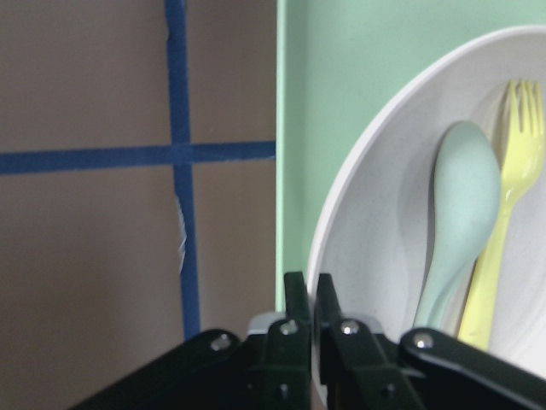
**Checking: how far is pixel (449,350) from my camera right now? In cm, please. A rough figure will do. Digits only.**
10

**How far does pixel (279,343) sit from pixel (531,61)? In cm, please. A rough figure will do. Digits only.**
16

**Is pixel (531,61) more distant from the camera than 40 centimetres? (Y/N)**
N.

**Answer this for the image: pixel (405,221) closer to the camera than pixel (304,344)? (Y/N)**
N.

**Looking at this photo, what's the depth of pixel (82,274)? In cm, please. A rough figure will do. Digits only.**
21

